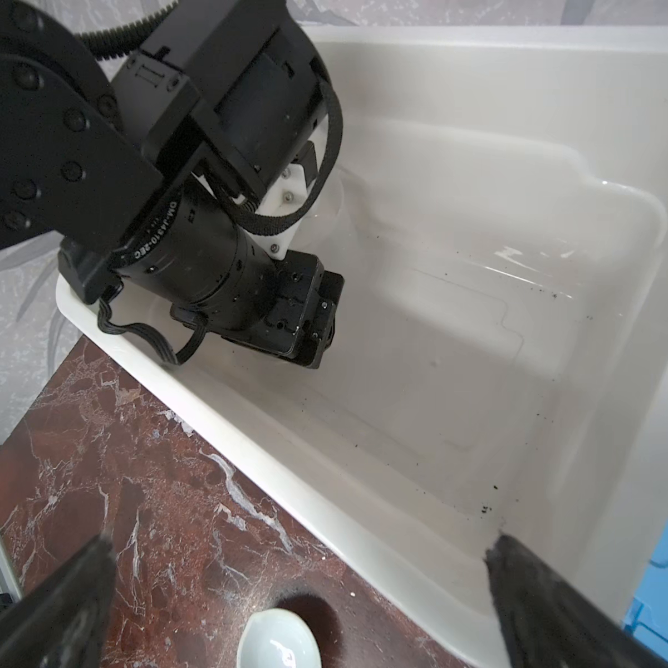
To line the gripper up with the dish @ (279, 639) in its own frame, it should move 0.011m to the left and 0.220m down.
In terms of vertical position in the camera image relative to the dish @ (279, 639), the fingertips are further up.
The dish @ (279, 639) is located 0.238m from the end effector's fingertips.
